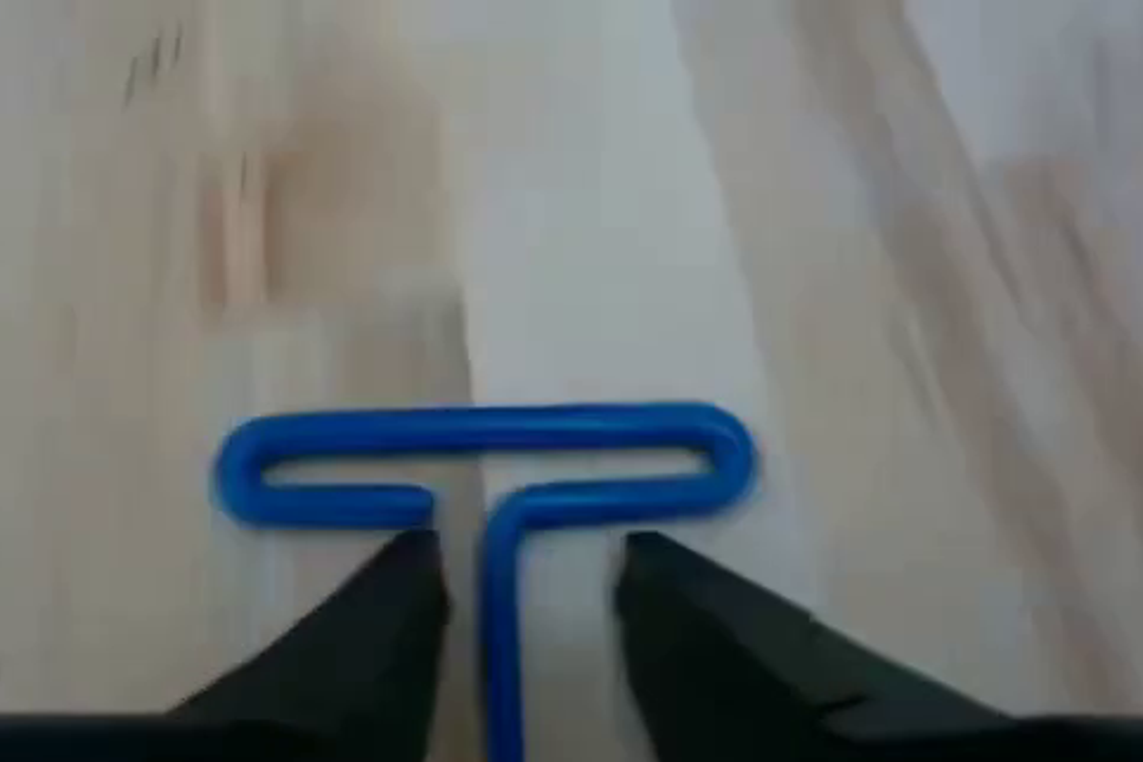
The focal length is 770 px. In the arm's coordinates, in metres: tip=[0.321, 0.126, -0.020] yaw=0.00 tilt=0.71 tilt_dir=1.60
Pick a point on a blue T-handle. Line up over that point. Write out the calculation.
Blue T-handle: pixel (278, 438)
Going straight down, the gripper lands at: (534, 559)
Error right in the picture ≈ -0.034 m
Error up in the picture ≈ 0.014 m
Picture right, in the arm's axes = (cos(yaw), sin(yaw)) = (cos(0.00), sin(0.00)) = (1.000, 0.000)
Picture up, in the arm's axes = (-sin(yaw), cos(yaw)) = (0.000, 1.000)
Move = error right × picture right + error up × picture up = -0.034 × (1.000, 0.000) + 0.014 × (0.000, 1.000) = (-0.034, 0.014) m
Target = tip + move = (0.321, 0.126) + (-0.034, 0.014) = (0.287, 0.140) m
Distance to move = √((-0.034)² + 0.014²) = 0.037 m
Lined up before moving (within 0.02 m)? 0.037 ≥ 0.02, so no
